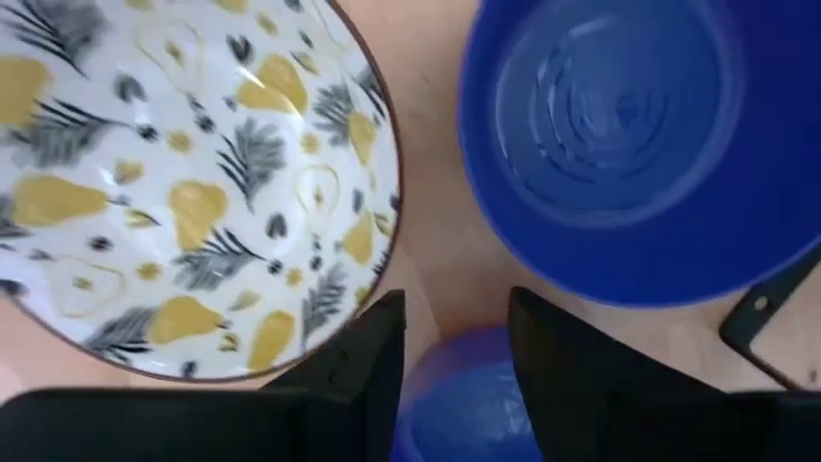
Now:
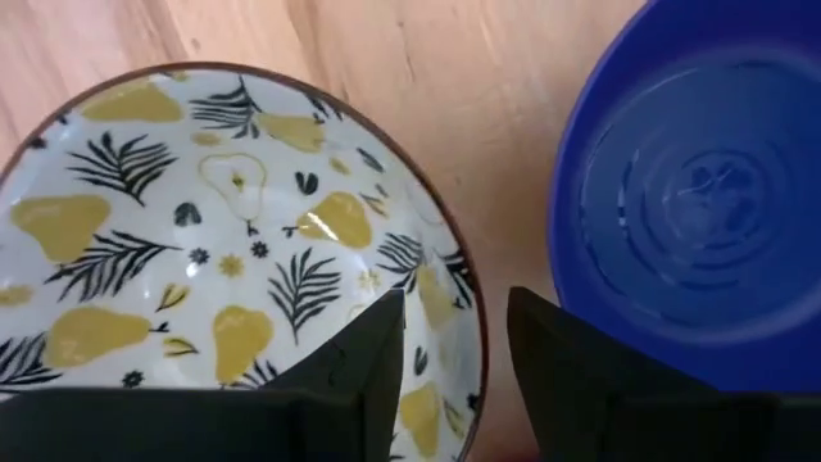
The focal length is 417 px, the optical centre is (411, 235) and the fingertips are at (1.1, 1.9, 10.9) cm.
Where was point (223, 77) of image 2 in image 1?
out of view
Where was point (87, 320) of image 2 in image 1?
[48, 188]
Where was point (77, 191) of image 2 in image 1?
[15, 51]
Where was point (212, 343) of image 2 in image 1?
[171, 215]
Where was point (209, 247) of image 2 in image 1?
[156, 123]
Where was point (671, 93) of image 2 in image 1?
out of view
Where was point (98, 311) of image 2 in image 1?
[57, 180]
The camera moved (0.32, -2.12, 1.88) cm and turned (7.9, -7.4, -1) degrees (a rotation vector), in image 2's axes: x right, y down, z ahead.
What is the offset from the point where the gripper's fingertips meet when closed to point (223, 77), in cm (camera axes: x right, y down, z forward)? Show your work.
Match in image 1: out of view, so can't triangulate
Depth ≈ 9.2 cm
Right of the camera = (x - centre x) * depth / focal length = (223 - 411) * 9.2 / 417 = -4.1 cm
Down from the camera = (y - centre y) * depth / focal length = (77 - 235) * 9.2 / 417 = -3.5 cm
From the fingertips = (right, down, depth) - fingertips = (-4.1, -3.5, 9.2) - (1.1, 1.9, 10.9) = (-5.2, -5.4, -1.7) cm
Would closing now pinch that exact spot? no
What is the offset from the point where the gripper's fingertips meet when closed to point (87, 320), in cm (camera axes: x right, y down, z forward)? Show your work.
Match in image 1: (48, 188)
Lens distortion: small
Corrected for the turn = (48, 188) rotated by (-7.9, 7.4, 1) degrees = (136, 242)
Disparity in y = 242 - 320 = -78 px
Pixels from centre = 242 - 235 = 7 px
Depth = (focal length * move down - pixels from centre * move ahead) / disparity = (417 * (-2.12) - 7 * 1.88) / (-78) = (-884.04 - 13.16) / (-78) = -897.2 / (-78) = 11.5 cm
Right of the camera ≈ -9.1 cm
Down from the camera ≈ 2.4 cm
From the fingertips = (right, down, depth) - fingertips = (-9.1, 2.4, 11.5) - (1.1, 1.9, 10.9) = (-10.2, 0.5, 0.6) cm
Would closing now pinch that exact spot? no
